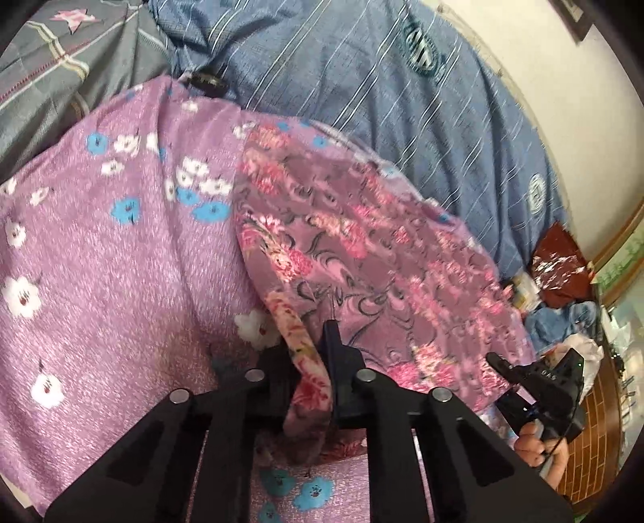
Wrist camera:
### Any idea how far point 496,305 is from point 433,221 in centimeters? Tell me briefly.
Somewhere around 18 cm.

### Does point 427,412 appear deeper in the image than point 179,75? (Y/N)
N

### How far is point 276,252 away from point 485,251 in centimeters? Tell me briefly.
Around 58 cm.

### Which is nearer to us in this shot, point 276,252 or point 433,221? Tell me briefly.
Point 276,252 is in front.

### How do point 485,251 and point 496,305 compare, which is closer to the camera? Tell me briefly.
Point 496,305 is in front.

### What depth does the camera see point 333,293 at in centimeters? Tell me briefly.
I'd estimate 15 cm.

